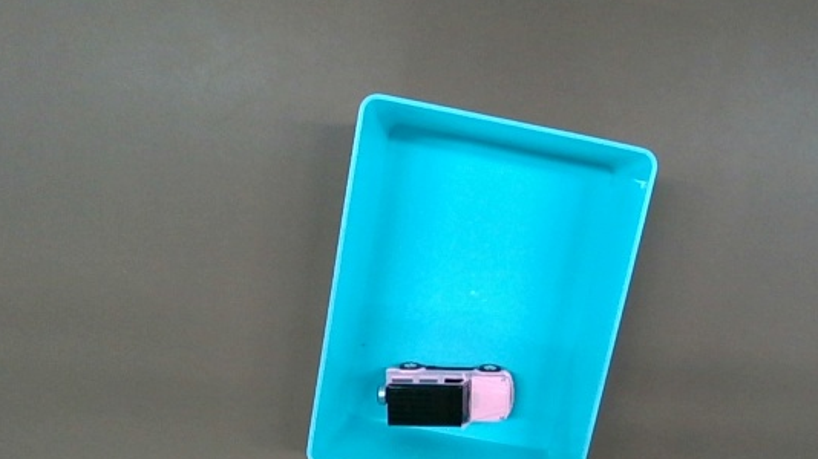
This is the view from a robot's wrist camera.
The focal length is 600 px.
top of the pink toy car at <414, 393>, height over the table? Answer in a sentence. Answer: Its top is 55mm up.
